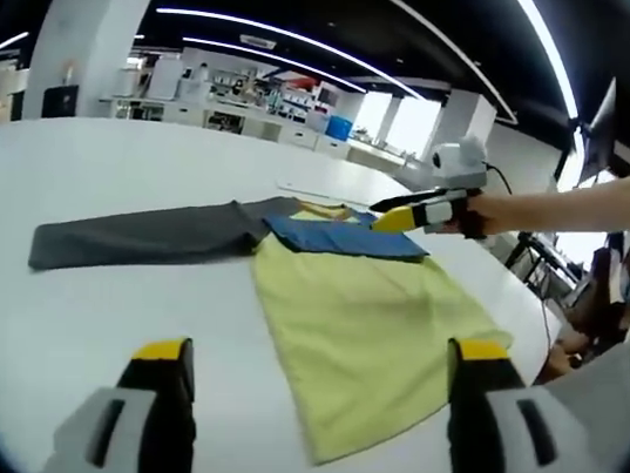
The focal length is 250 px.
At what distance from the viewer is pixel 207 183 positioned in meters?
0.441

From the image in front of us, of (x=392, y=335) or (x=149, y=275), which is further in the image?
(x=392, y=335)

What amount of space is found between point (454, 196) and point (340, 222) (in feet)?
0.762

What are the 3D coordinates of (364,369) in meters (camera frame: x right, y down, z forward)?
(0.045, 0.121, 0.199)

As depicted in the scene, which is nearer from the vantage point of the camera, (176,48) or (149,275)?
(149,275)

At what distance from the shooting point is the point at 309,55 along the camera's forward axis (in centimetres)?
533.6

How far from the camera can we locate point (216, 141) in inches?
30.35

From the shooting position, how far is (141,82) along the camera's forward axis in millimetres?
1624

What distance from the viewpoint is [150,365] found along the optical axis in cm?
7.1

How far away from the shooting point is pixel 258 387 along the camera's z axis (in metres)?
0.157

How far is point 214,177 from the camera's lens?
47.8 centimetres

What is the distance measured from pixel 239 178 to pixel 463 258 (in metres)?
0.597

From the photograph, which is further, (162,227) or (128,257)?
(162,227)

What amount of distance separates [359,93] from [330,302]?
23.893ft

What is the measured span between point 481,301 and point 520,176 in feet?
16.383

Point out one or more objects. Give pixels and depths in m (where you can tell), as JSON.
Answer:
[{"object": "white table", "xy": [52, 315]}, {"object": "yellow shirt", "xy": [374, 338], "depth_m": 0.238}, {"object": "grey cloth", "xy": [146, 235], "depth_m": 0.248}]

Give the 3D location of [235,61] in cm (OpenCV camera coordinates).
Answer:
(-220.0, -477.6, 525.3)

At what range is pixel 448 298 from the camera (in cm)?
35.7
